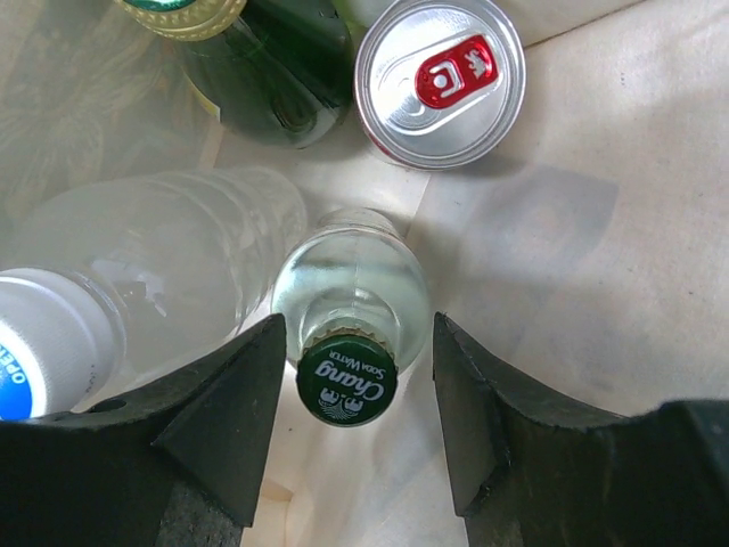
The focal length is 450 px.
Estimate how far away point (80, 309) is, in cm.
8.1
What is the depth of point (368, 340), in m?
0.12
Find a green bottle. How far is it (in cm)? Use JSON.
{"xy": [268, 56], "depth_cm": 12.8}
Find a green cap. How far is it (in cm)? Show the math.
Pixel: (346, 377)
Edges: (296, 380), (396, 380)
Apparent span = 396 - 296 = 100 px
True span ≈ 2.7 cm
Depth = focal length · true span / apparent span = 450 · 2.7 / 100 = 12.2 cm
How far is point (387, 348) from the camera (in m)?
0.12
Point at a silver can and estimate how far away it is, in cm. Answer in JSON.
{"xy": [440, 79], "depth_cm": 13.3}
